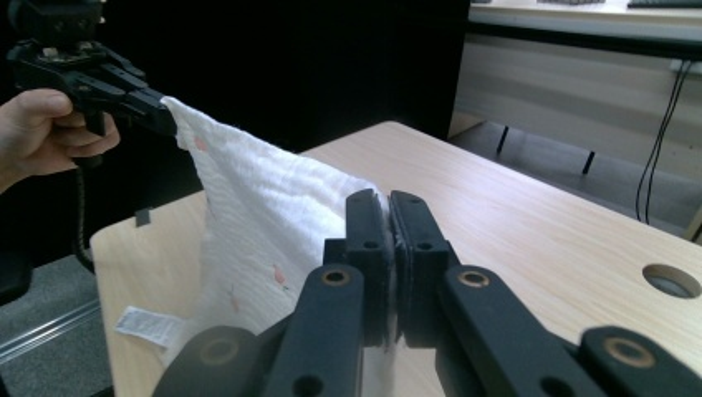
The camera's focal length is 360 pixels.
the point at <575, 143> depth estimate	1.43 metres
3D dist the point at <67, 260> to the point at <55, 373>	0.60 metres
point-to-point distance the point at <80, 368>–the point at <456, 106>	1.78 metres
spatial distance the point at <575, 143> to the point at <173, 321>	1.55 metres
the point at <456, 106> or the point at <101, 333> farther away	The point at <456, 106>
the point at <67, 260> depth	1.53 metres
